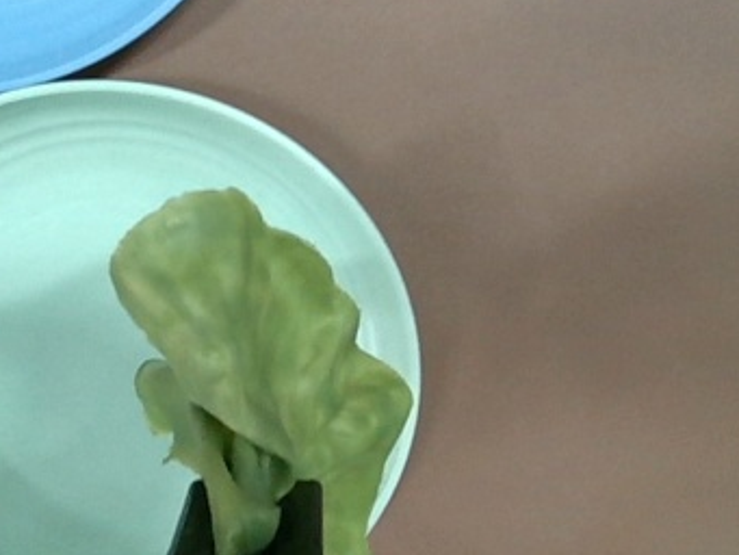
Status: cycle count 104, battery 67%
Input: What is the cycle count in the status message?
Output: 104 cycles
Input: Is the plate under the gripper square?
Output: No, it's round.
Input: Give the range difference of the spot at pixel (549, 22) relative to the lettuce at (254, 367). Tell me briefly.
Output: 13.3 cm more distance.
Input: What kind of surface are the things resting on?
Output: They are on a plain brown surface, likely a tabletop.
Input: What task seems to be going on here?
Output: Picking up or placing a leafy vegetable
